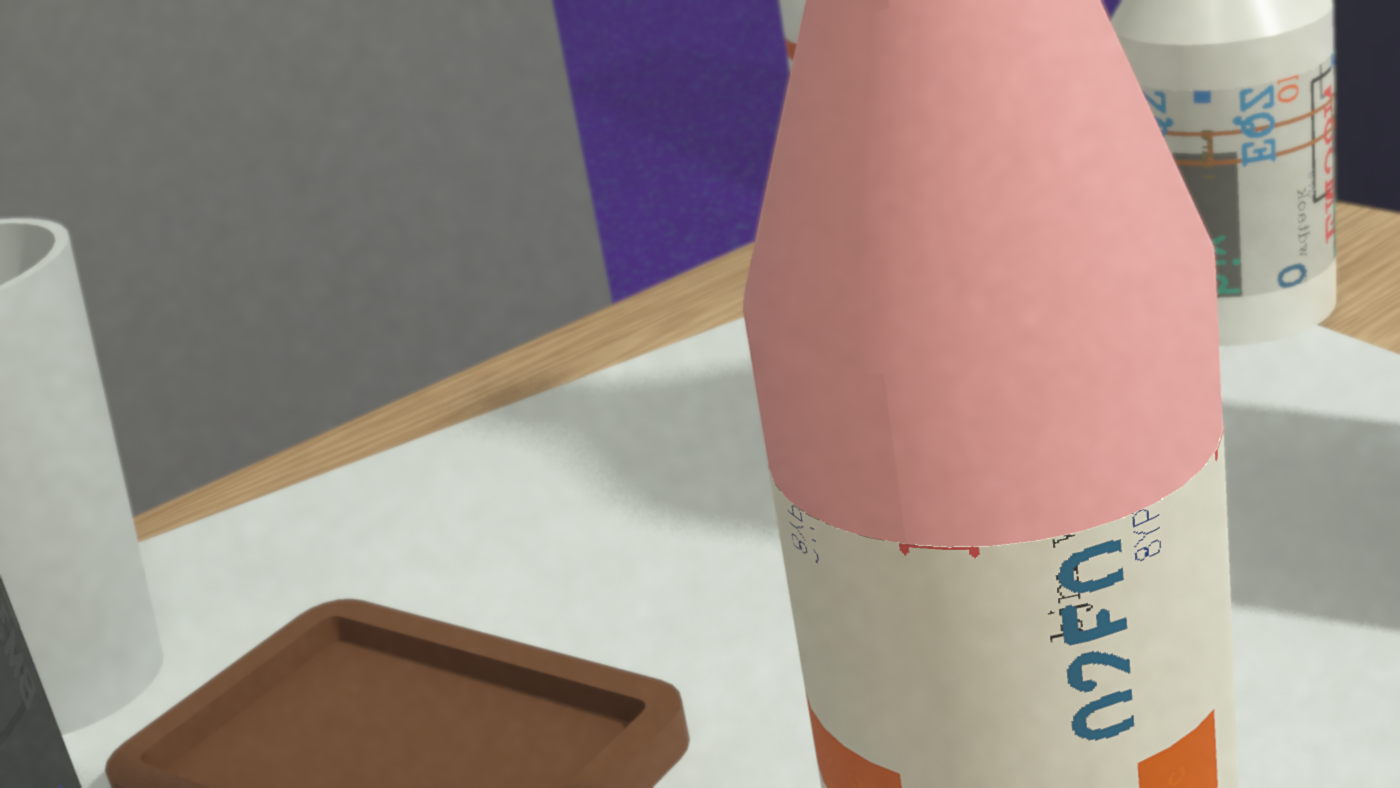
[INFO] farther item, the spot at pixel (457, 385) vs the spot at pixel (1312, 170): the spot at pixel (457, 385)
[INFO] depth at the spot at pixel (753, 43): 3.726 m
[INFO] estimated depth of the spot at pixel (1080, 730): 0.225 m
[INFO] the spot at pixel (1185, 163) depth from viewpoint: 0.490 m
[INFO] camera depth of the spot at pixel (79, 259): 0.832 m
